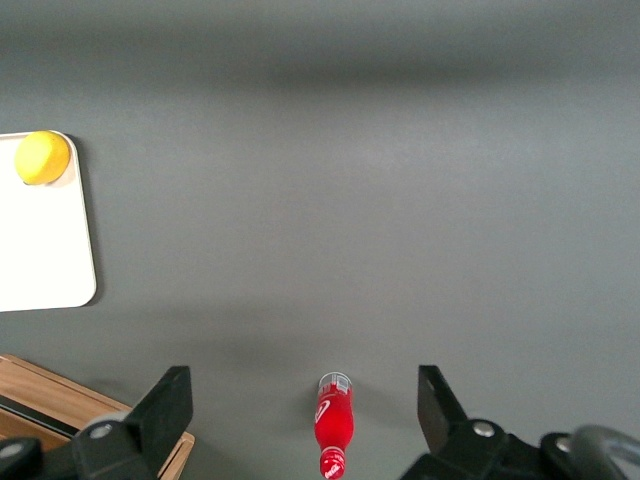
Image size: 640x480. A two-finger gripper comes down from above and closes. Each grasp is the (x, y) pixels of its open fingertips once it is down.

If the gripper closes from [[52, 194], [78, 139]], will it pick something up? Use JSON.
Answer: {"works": false, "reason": "slips"}

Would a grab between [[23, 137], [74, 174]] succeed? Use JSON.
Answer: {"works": true}

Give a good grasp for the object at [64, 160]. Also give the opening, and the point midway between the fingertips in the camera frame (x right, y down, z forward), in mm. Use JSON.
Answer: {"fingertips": [[45, 126], [47, 189]], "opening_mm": 90, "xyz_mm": [-402, -119, 552]}

